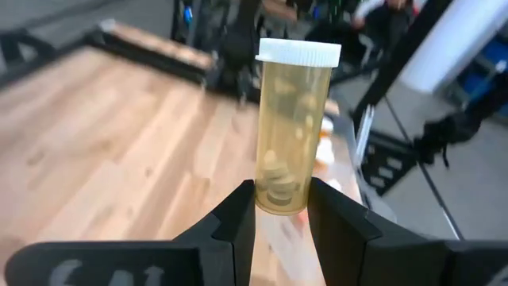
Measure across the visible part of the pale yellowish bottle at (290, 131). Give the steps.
Physical size ≈ 6.3 cm
Edges: (282, 214), (299, 41)
Size in pixels = √((299 − 282)² + (214 − 41)²) = 174 px
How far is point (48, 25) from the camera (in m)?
2.260
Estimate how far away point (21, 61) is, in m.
0.508
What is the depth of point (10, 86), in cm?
47.3
